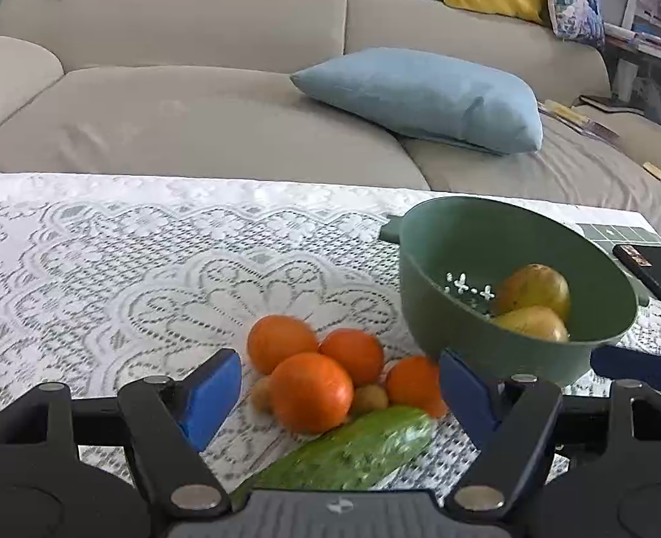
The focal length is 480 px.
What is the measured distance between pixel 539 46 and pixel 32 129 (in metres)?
1.423

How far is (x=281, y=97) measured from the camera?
0.853 m

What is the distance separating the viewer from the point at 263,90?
2.879 feet

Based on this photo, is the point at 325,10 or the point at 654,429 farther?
the point at 325,10

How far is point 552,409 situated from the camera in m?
0.087

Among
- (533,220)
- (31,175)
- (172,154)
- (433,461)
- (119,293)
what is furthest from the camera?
(172,154)

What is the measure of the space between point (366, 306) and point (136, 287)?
7.62 inches

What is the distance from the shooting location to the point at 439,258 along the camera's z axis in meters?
0.427

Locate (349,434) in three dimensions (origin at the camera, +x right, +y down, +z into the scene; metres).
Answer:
(0.010, 0.088, 0.246)

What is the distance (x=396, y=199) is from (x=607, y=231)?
336mm

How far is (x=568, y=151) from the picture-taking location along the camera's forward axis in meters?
0.914

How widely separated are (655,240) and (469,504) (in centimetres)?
77.2

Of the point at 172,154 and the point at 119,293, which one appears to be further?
the point at 172,154

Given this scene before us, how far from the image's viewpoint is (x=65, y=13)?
0.994 m

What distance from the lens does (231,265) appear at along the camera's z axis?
42.4 centimetres

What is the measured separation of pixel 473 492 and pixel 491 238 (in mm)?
392

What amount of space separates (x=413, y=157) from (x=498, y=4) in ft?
2.787

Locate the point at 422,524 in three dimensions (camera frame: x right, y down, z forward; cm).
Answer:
(1.2, 3.4, 5.8)

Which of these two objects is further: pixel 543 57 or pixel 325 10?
pixel 543 57

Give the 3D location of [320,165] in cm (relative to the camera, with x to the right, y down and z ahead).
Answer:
(-1.5, -14.4, 66.3)

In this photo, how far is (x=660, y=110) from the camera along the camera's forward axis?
1399 mm

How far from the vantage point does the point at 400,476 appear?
26.9cm

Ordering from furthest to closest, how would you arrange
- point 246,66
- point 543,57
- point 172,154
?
point 543,57
point 246,66
point 172,154
